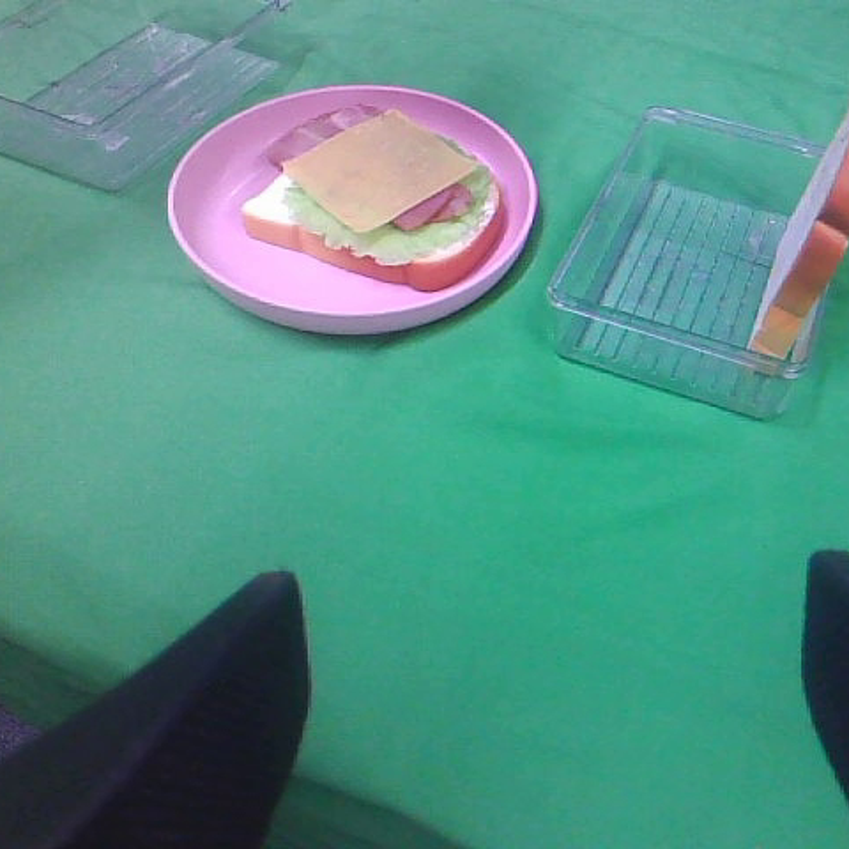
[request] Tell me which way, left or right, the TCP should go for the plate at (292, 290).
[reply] left
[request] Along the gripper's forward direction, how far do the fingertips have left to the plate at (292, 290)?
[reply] 37.7 cm
